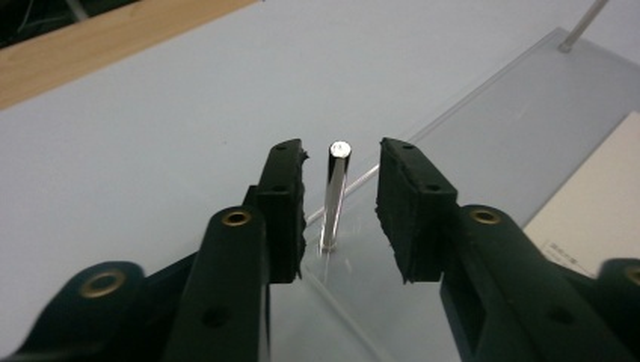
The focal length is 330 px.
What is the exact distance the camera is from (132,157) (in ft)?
0.559

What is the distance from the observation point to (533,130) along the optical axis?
0.189 m

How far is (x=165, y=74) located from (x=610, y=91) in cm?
28.7

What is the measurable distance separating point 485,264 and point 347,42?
204 mm

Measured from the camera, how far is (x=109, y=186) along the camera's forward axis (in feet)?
0.526

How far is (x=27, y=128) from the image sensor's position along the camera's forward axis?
18.0 centimetres

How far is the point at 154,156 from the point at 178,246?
56 mm

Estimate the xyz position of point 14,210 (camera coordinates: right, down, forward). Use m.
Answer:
(-0.143, 0.014, 0.152)

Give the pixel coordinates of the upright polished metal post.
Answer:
[335,196]

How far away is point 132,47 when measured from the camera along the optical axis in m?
0.250

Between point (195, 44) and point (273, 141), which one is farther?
point (195, 44)

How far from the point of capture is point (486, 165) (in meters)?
0.174

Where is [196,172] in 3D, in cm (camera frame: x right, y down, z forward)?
(-6.3, -0.4, 16.6)

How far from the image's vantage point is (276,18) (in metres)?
0.245

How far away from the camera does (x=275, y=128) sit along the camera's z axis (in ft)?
0.604

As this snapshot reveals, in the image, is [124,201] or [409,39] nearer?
[124,201]

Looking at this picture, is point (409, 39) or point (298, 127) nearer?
point (298, 127)

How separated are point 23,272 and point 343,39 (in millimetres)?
220
